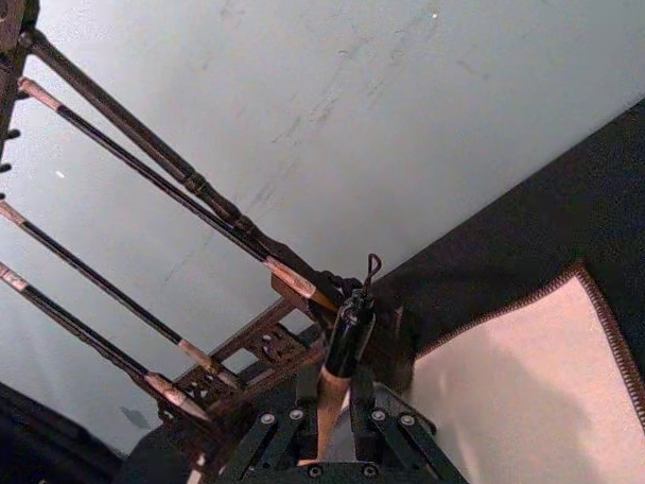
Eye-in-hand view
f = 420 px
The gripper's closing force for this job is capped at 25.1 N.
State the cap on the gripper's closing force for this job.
The closing force is capped at 25.1 N.
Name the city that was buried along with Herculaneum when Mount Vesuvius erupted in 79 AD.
Pompeii was buried along with Herculaneum in that eruption.
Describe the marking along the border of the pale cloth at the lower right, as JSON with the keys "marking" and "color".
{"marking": "stitched edging", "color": "brown"}
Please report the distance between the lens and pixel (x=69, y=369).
80.0 cm
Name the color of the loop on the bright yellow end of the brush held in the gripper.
The end of the held brush with the loop is not bright yellow but black, and its loop is dark too.
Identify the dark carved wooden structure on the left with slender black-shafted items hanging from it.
It is a wooden brush stand.
